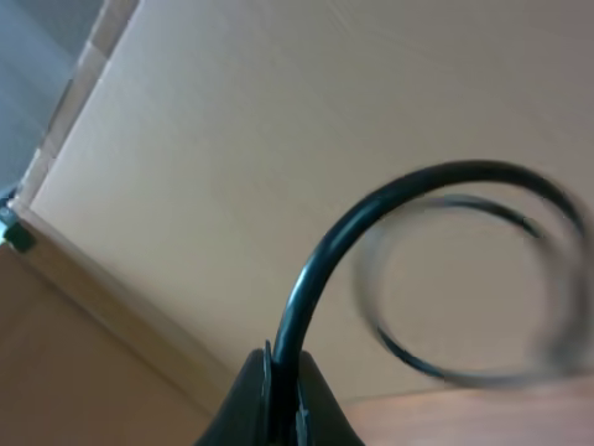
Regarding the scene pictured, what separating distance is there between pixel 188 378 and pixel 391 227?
2.141ft

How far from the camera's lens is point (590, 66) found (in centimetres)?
36.0

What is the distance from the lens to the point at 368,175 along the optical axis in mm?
512

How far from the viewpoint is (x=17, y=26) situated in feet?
5.24

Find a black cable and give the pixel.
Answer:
[316, 268]

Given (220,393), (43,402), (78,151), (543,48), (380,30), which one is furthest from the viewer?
(220,393)

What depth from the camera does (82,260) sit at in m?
0.89

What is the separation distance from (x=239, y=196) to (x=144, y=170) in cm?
17.6

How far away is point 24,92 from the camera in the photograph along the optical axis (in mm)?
1879

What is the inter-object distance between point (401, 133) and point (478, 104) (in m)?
0.08

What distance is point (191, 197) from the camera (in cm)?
65.3

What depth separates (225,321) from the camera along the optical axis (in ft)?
2.76

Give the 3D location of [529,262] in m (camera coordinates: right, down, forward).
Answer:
(0.284, 0.048, 0.501)

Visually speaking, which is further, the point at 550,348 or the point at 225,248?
the point at 225,248

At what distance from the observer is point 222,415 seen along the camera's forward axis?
0.206ft

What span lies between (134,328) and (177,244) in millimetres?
298

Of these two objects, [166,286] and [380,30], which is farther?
[166,286]

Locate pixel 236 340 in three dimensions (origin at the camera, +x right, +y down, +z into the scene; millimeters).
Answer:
(-132, 255, 872)
